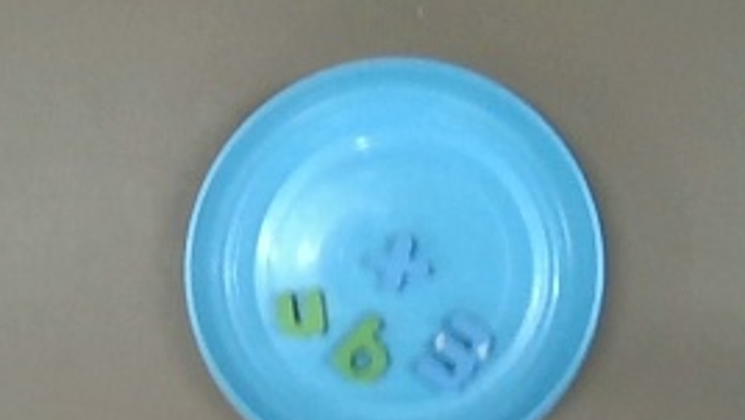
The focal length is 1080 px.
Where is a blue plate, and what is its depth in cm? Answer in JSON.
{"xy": [393, 248], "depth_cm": 53.5}
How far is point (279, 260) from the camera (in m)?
0.54
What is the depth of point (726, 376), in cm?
52.7
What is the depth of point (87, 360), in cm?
56.1
